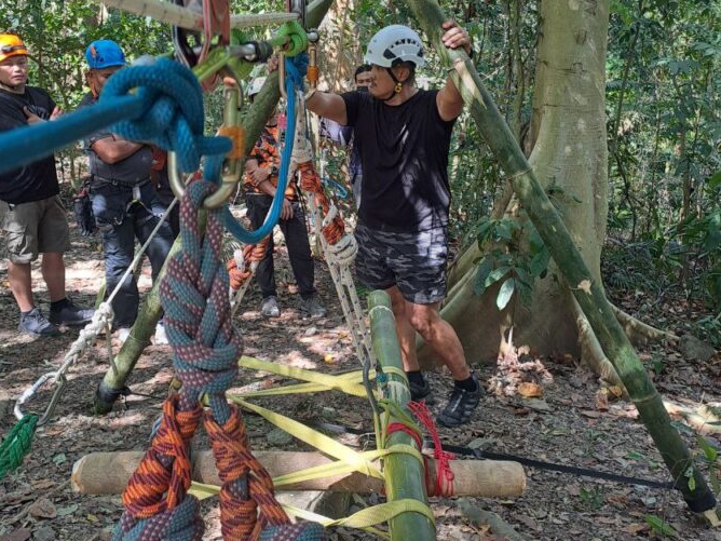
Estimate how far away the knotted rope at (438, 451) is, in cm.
183.8
